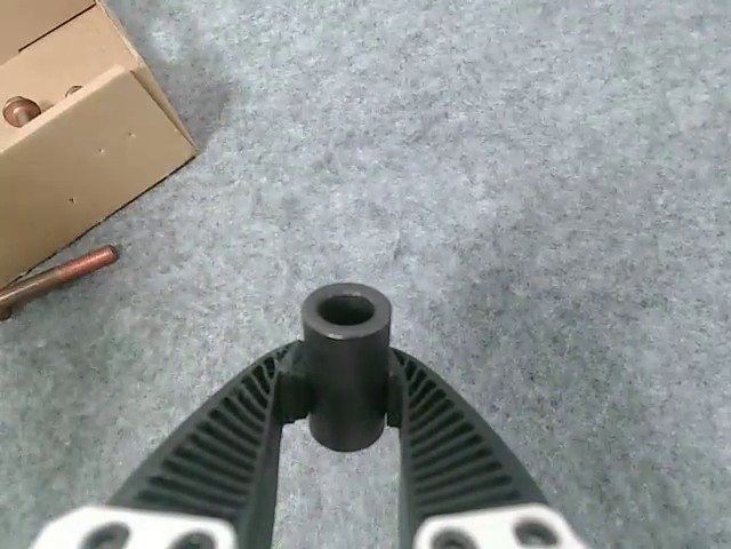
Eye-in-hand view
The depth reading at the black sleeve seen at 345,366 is 11cm.
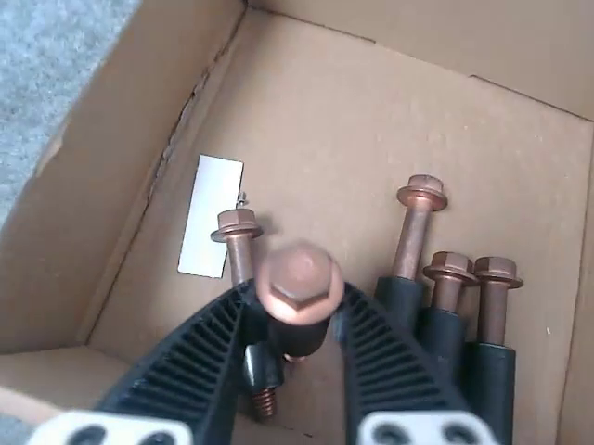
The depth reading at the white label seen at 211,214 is 17cm.
